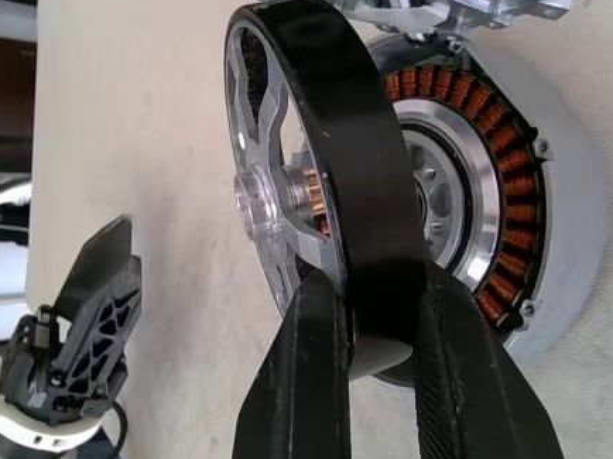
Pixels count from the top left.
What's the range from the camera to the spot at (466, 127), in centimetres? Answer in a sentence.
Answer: Relative to the camera, the spot at (466, 127) sits at a depth of 13.1 cm.
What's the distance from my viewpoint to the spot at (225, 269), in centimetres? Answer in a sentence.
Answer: Along the camera's viewing axis, the spot at (225, 269) is 27.6 cm out.
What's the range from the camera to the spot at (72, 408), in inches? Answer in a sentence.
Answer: From the viewpoint of this photo, the spot at (72, 408) is 10.6 in away.
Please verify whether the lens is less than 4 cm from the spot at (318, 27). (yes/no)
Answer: no
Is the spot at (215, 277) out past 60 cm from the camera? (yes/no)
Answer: no
